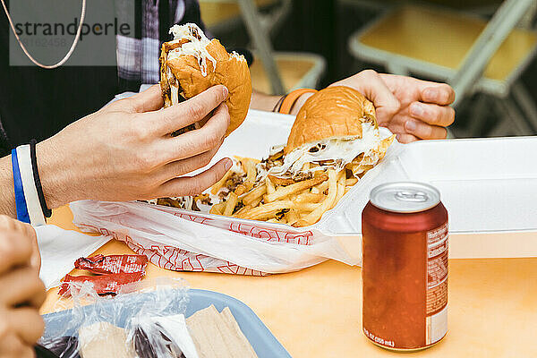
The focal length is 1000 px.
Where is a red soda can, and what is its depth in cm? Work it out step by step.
Pixel: (404, 267)
Edge pixels: (404, 183), (404, 349)
Size in pixels = 349 - 183 = 166 px
Actual size ~ 11.8 cm
Distance from the camera = focal length * actual size / size in pixels = 1000 * 11.8 / 166 = 71.1 cm
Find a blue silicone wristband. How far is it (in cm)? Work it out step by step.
Pixel: (19, 191)
Edge pixels: (12, 149), (23, 222)
Size in pixels = sqrt((23 - 12)**2 + (222 - 149)**2) = 74 px
Actual size ~ 6.4 cm
Distance from the camera = focal length * actual size / size in pixels = 1000 * 6.4 / 74 = 86.5 cm
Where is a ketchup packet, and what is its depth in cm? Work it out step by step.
Pixel: (102, 282)
Edge pixels: (60, 286), (142, 277)
Size in pixels = sqrt((142 - 60)**2 + (286 - 277)**2) = 82 px
Actual size ~ 6.8 cm
Distance from the camera = focal length * actual size / size in pixels = 1000 * 6.8 / 82 = 82.9 cm
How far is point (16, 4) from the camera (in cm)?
113.4
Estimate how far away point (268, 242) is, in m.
0.839
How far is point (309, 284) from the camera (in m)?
0.837
